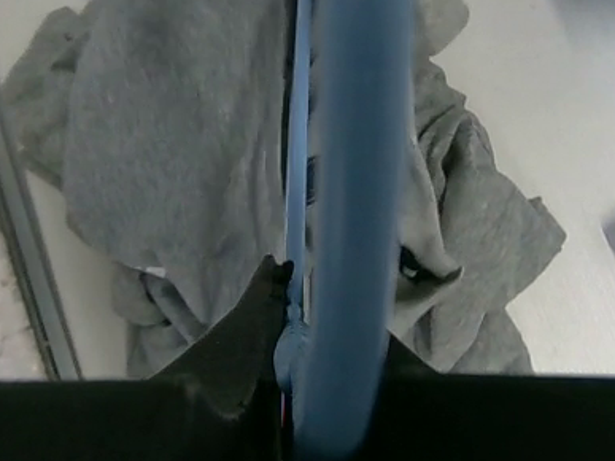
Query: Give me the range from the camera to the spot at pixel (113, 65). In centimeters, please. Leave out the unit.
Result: 28.8
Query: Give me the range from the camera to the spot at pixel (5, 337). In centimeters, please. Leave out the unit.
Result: 34.4
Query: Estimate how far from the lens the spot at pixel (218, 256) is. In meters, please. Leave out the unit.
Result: 0.302
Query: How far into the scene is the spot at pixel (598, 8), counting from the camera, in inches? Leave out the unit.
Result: 15.1
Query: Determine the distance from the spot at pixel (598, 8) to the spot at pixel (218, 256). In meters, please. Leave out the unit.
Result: 0.284
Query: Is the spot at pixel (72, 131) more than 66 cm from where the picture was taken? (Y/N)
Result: N.
